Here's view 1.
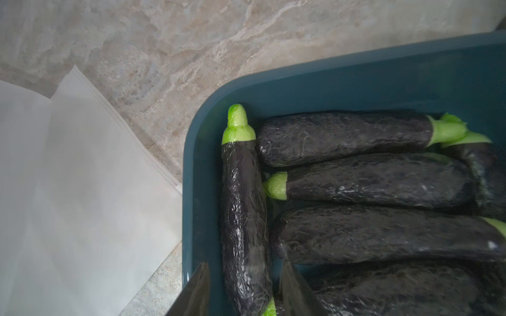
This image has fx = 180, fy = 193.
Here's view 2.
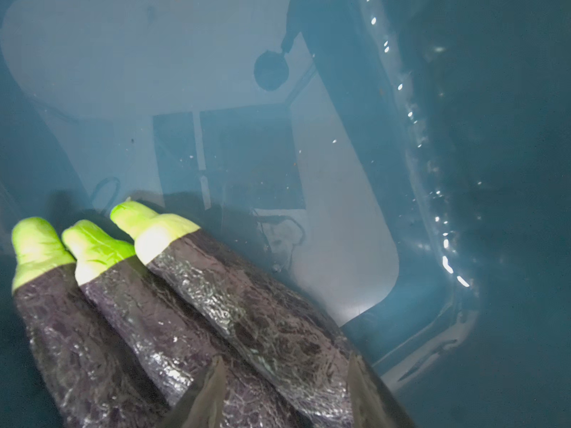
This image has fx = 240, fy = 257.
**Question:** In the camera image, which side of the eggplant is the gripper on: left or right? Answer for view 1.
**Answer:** left

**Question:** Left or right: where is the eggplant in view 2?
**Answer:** left

